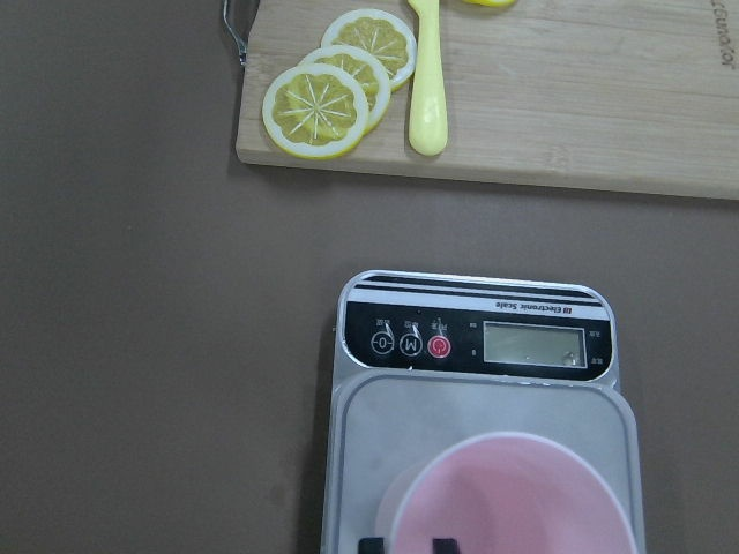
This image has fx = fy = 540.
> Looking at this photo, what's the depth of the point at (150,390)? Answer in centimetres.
27.7 centimetres
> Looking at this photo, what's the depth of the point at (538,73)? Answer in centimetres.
33.0 centimetres
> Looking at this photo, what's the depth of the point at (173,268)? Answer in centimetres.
29.5 centimetres
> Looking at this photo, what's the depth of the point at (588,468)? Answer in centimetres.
19.1 centimetres
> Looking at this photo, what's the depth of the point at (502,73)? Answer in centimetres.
32.7 centimetres
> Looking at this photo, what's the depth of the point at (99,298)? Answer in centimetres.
28.7 centimetres
